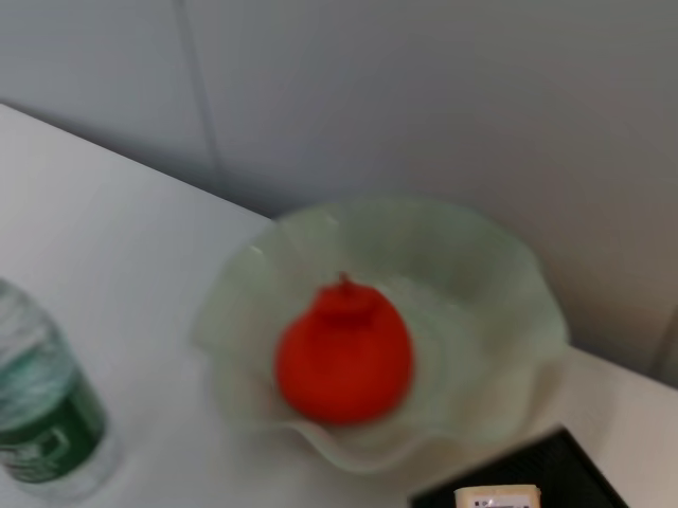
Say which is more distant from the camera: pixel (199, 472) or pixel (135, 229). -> pixel (135, 229)
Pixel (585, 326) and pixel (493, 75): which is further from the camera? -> pixel (585, 326)
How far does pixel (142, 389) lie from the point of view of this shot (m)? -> 0.428
